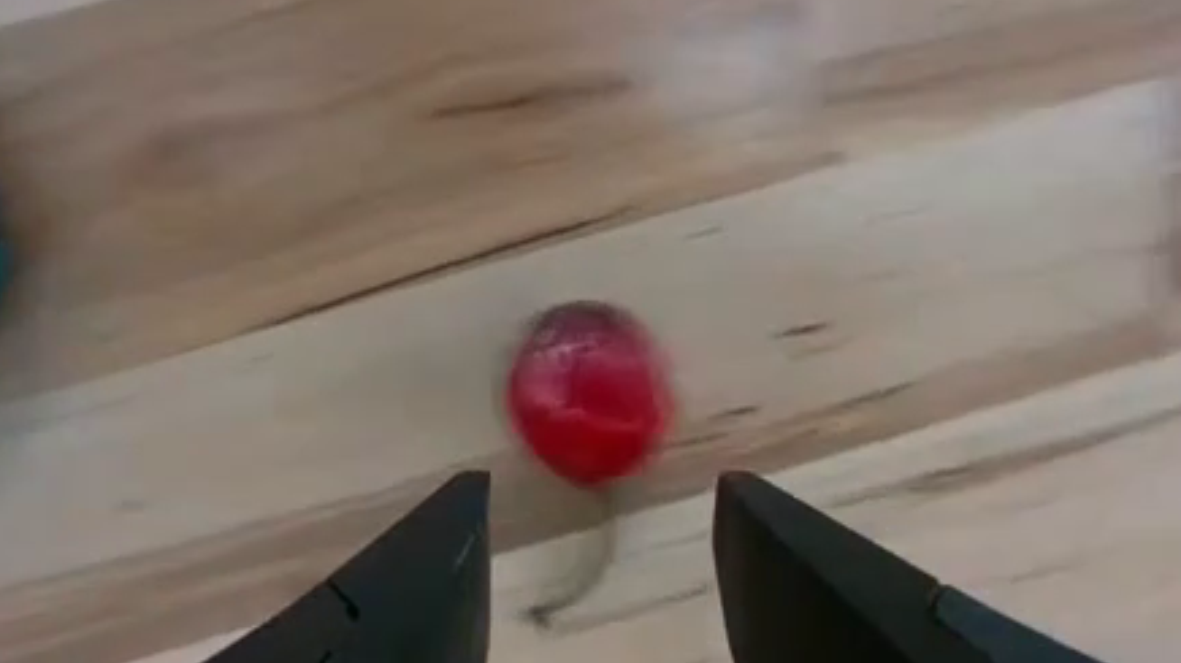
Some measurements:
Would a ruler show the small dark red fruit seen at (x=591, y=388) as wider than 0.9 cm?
yep
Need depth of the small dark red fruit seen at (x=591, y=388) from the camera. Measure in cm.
11.3 cm
